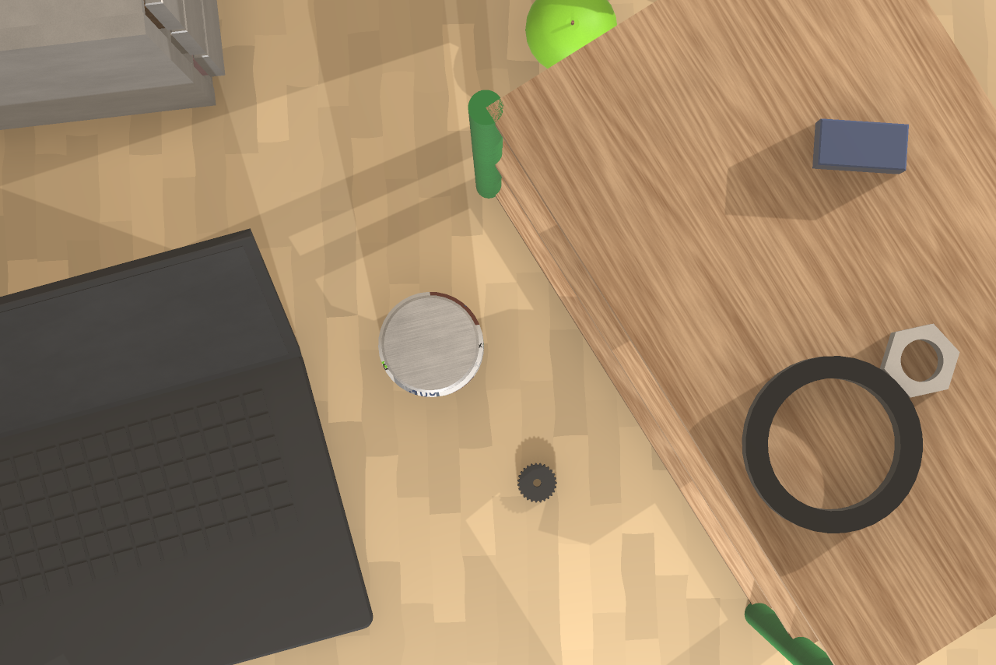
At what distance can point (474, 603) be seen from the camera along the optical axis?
2.250 metres

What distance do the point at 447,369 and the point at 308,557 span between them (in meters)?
0.224

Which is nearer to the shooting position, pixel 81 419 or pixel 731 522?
pixel 731 522

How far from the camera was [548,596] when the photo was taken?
2.250 meters

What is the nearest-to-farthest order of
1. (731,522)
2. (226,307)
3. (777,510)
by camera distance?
(777,510), (731,522), (226,307)

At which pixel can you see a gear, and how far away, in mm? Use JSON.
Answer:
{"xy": [544, 486], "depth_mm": 2238}

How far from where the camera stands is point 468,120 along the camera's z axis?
7.406ft

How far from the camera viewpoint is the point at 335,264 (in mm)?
2255

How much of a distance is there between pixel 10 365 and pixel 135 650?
0.862ft

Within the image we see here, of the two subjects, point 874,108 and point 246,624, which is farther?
point 246,624

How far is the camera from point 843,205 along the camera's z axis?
1.628 metres

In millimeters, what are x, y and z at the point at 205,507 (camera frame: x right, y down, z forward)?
(-234, 140, 2238)

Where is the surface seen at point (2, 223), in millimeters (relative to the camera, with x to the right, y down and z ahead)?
(-399, -87, 2256)

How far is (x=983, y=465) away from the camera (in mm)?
1625

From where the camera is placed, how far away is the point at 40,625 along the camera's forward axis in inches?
88.08

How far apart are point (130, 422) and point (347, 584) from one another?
0.711 ft

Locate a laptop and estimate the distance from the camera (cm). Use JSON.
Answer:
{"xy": [166, 470], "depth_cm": 223.9}

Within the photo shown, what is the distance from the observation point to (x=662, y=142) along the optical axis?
1.629 metres

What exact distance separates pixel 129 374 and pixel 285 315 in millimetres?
133
